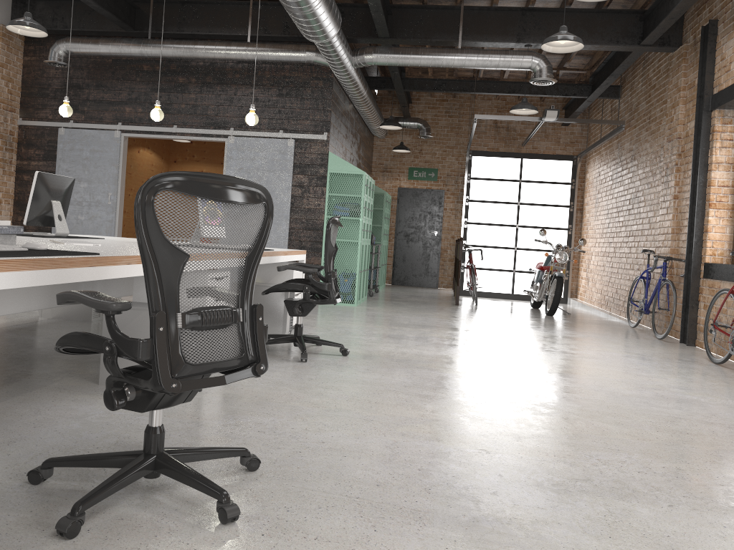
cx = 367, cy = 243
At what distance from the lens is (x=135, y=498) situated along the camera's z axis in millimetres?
2103

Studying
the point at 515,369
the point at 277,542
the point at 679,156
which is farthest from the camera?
the point at 679,156

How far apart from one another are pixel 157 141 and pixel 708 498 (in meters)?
13.0

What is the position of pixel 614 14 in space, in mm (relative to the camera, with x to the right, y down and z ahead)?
(3136, -2893, 8040)

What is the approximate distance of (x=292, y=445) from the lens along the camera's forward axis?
275cm

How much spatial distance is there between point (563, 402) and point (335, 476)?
1.98 m

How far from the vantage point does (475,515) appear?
2148mm

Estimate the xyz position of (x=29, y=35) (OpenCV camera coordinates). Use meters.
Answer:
(-3.35, -2.06, 6.28)

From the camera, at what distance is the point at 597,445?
3.05m

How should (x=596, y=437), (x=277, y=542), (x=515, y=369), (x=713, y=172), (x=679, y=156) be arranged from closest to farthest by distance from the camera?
(x=277, y=542) < (x=596, y=437) < (x=515, y=369) < (x=713, y=172) < (x=679, y=156)

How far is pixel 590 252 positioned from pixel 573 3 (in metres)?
5.23

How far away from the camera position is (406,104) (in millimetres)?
12167

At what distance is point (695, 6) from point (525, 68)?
2.10m

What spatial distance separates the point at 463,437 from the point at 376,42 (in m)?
6.54

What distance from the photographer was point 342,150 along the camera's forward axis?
979 cm

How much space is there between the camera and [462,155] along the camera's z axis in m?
13.5

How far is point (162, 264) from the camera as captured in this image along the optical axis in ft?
6.27

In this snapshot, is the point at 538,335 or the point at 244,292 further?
the point at 538,335

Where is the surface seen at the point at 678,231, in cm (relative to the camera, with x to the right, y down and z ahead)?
(374, -13, 762)

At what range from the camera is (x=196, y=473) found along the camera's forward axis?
6.80 feet

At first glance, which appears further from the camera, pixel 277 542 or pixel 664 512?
pixel 664 512

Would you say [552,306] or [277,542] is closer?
[277,542]

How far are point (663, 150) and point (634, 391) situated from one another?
504 cm
